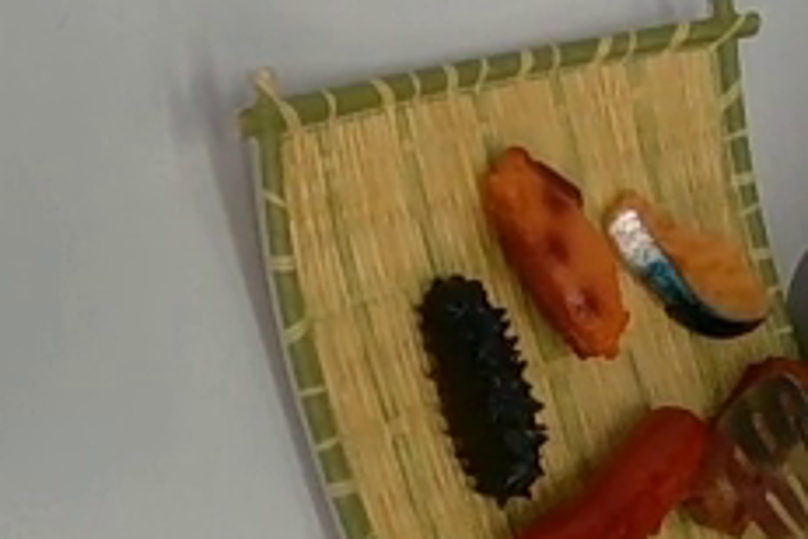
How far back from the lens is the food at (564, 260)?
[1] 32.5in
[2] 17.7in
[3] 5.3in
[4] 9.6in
2
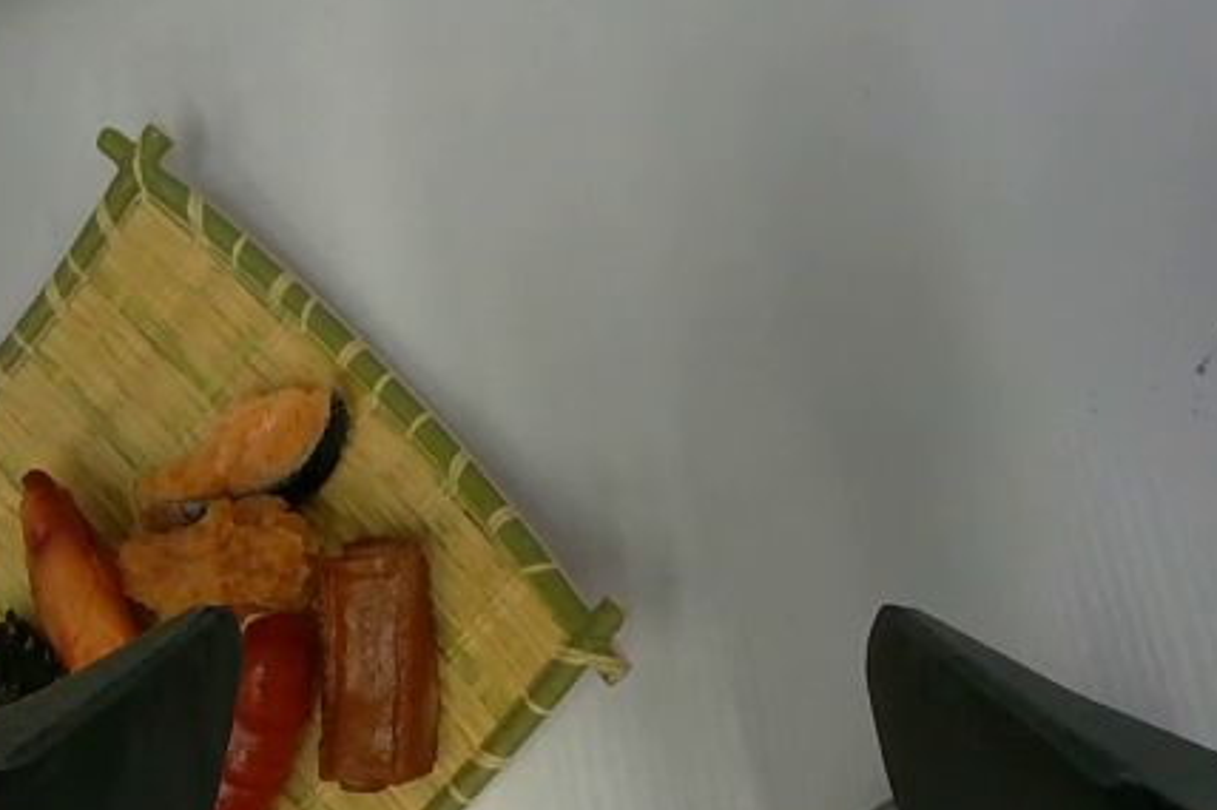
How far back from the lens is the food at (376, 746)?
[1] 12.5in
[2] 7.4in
1
